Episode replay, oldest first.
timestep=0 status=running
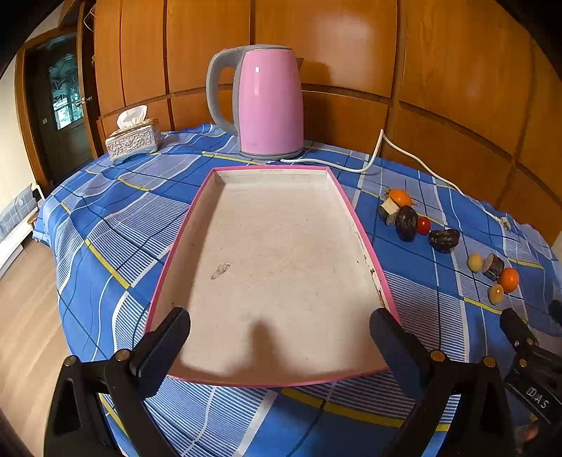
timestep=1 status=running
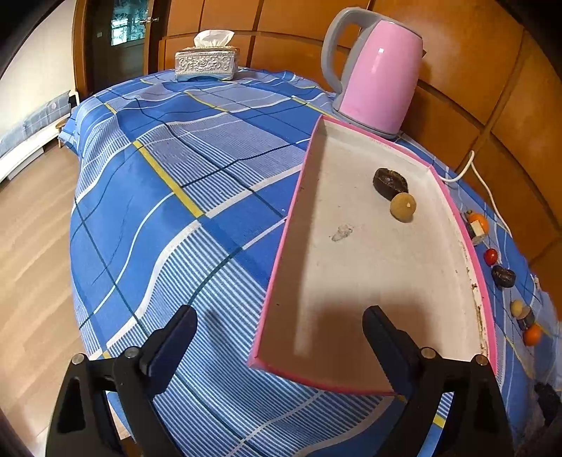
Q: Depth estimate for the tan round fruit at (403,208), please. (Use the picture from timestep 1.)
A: ~0.18 meters
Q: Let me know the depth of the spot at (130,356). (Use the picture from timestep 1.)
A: ~0.06 meters
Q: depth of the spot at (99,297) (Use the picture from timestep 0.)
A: ~0.18 meters
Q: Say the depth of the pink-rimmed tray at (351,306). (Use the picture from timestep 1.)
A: ~0.13 meters
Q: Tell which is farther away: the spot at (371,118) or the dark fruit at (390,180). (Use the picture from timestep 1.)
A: the spot at (371,118)
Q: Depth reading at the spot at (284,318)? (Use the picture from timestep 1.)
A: ~0.12 meters
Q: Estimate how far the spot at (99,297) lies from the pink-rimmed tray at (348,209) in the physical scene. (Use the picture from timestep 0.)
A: ~0.32 meters
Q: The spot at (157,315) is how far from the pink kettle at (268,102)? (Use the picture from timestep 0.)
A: ~0.37 meters
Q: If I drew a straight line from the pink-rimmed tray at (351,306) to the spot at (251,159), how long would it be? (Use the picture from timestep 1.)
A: ~0.16 meters
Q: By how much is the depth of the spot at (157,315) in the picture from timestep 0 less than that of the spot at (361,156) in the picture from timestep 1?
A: 0.12 meters
